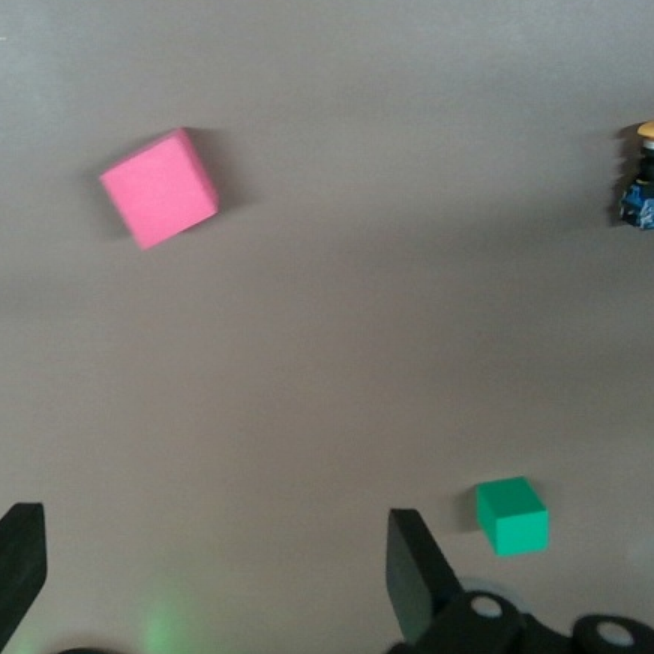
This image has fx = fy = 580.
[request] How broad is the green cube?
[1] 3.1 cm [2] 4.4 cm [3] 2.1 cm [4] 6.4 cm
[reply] 4
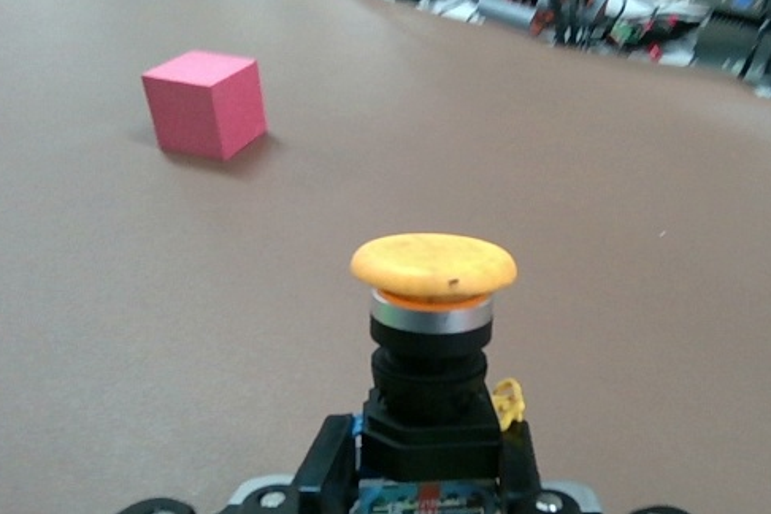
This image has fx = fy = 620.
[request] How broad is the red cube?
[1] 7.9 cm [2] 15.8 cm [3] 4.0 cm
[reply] 1
